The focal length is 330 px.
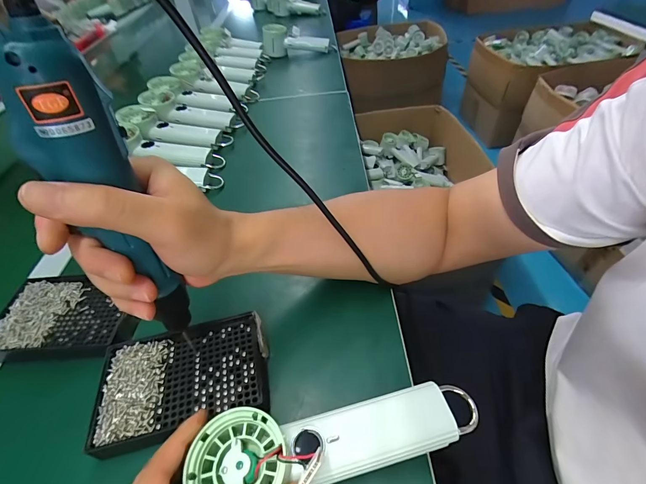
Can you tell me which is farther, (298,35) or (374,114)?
(374,114)

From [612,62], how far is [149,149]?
6.504 feet

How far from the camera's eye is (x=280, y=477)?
19.5cm

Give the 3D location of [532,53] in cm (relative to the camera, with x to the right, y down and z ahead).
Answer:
(104.8, -94.4, 163.3)

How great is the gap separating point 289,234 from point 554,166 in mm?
207

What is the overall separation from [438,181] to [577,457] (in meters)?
1.048

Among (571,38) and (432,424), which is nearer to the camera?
(432,424)

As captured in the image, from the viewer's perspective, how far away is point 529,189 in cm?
25.8

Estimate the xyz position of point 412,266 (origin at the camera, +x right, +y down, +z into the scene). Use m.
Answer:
(0.091, 0.025, 0.332)

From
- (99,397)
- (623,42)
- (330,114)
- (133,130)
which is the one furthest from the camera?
(623,42)

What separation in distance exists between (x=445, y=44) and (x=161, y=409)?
218.6 centimetres

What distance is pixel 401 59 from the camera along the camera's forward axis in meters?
1.782

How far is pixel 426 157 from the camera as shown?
1.277 metres

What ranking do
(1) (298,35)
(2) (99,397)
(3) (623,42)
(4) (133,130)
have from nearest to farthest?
(2) (99,397)
(4) (133,130)
(1) (298,35)
(3) (623,42)

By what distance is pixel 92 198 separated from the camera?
0.160 m

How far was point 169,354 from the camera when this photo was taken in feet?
0.984

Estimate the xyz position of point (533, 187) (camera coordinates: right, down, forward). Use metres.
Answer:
(0.165, -0.043, 0.256)

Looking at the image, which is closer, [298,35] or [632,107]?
[632,107]

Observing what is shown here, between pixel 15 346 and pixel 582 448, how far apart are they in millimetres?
524

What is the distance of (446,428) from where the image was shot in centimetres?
21.8

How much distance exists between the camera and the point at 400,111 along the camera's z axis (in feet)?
4.355

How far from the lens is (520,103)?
1.622 metres

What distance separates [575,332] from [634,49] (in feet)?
6.832
